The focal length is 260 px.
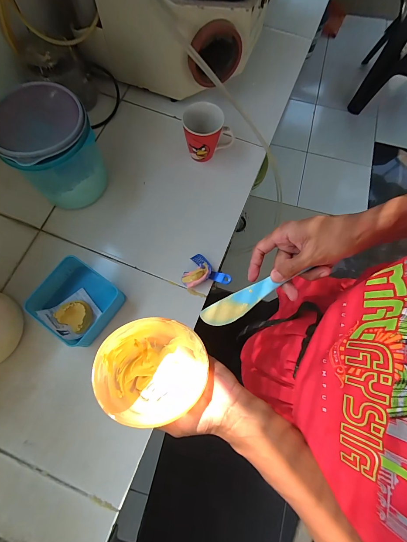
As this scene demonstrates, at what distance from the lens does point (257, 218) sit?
1.534m

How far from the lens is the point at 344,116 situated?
181.9 cm

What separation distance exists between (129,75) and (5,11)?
0.248 metres

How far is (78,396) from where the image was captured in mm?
480

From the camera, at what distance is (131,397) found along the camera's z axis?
0.309 metres

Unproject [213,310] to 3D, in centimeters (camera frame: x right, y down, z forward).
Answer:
(1.3, 5.2, 33.0)

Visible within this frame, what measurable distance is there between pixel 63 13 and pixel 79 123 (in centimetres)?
33.7

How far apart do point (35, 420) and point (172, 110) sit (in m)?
0.749

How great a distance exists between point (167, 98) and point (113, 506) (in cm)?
88.0

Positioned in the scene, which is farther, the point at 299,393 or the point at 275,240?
the point at 275,240

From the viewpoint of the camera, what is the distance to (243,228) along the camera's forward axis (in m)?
1.487

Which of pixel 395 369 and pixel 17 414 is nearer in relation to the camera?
pixel 395 369

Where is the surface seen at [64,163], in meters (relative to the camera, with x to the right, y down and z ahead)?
(-0.244, -0.186, 0.450)

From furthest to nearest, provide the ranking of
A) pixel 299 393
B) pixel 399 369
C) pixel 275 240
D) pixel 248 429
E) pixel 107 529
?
1. pixel 107 529
2. pixel 275 240
3. pixel 299 393
4. pixel 248 429
5. pixel 399 369

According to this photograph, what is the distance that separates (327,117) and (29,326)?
2.087 meters

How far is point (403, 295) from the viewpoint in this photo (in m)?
0.251

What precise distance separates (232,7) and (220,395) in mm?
701

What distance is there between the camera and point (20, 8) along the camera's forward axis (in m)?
0.563

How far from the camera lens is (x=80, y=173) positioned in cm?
49.5

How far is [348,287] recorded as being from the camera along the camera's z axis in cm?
41.2

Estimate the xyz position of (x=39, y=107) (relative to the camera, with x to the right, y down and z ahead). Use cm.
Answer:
(-28.7, -28.3, 45.2)

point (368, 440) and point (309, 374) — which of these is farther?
point (309, 374)

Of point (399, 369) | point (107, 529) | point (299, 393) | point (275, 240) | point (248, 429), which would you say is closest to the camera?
point (399, 369)
